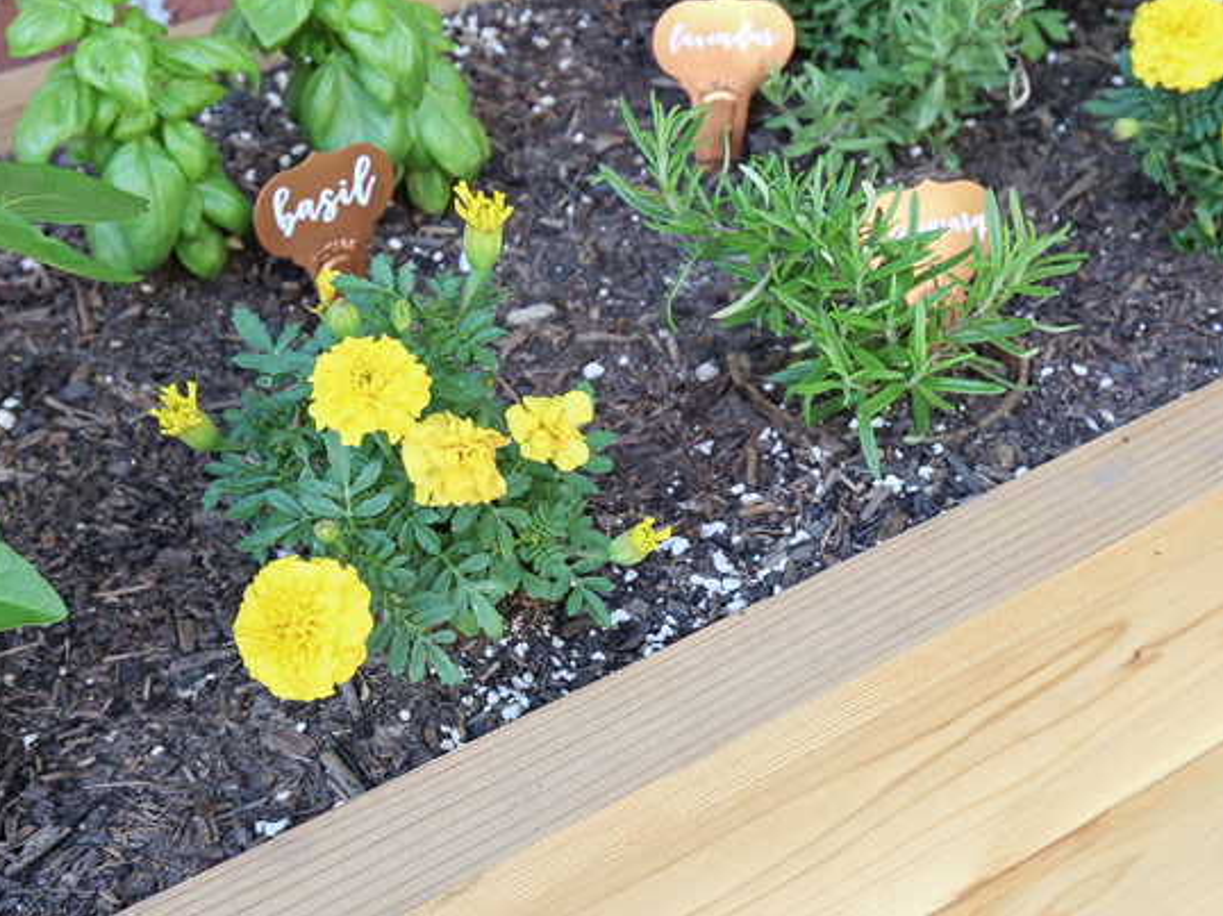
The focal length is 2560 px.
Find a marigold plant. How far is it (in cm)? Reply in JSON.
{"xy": [403, 476], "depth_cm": 90.8}
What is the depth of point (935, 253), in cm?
101.0
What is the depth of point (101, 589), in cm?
95.3
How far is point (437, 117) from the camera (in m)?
1.08
